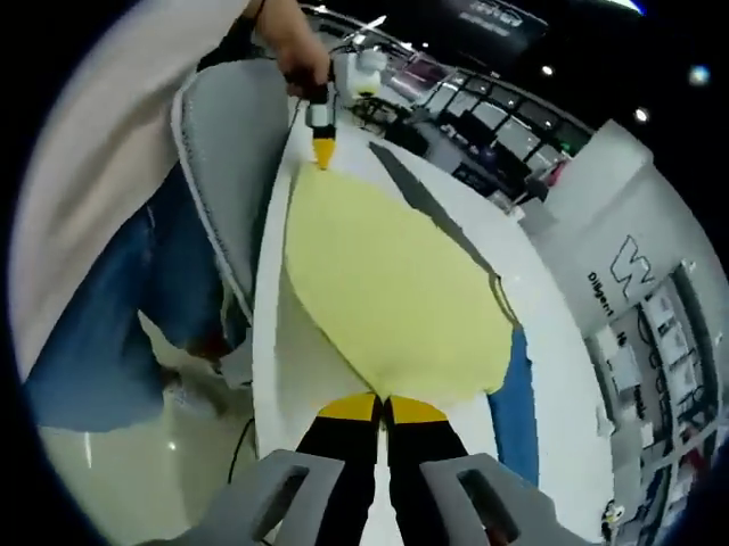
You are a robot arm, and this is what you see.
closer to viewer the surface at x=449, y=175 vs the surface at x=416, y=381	the surface at x=416, y=381
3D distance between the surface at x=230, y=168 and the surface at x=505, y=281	564mm
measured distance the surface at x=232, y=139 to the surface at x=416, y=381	293mm
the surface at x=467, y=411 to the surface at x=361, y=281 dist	199mm
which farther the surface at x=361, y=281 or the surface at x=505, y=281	the surface at x=505, y=281
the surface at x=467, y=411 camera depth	244mm
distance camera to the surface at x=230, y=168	161mm
